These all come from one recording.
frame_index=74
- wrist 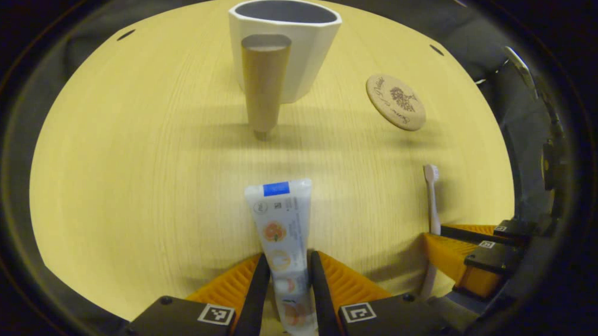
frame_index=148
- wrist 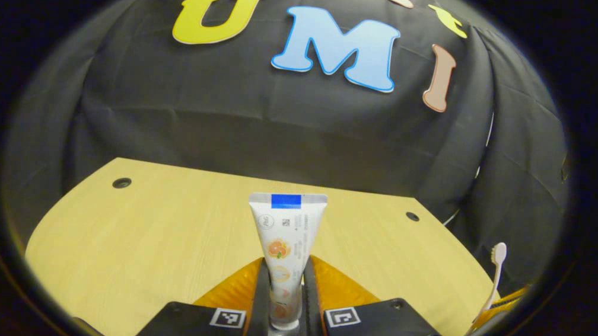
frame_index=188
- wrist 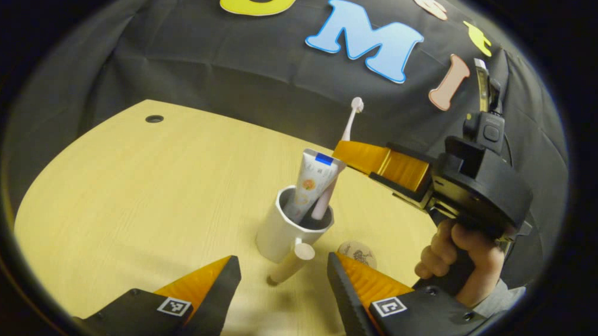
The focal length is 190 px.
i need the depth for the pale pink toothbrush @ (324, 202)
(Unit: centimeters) Around 21.6 centimetres.
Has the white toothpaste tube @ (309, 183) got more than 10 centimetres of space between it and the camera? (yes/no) Yes.
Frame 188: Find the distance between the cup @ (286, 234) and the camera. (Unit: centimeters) Around 20.7 centimetres.
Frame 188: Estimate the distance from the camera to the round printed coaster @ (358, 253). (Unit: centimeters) Around 32.1 centimetres.
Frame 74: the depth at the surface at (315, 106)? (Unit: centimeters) Around 17.7 centimetres.
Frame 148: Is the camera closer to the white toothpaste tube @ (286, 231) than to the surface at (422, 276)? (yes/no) Yes.
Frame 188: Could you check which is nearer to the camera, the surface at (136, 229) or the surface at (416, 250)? The surface at (136, 229).
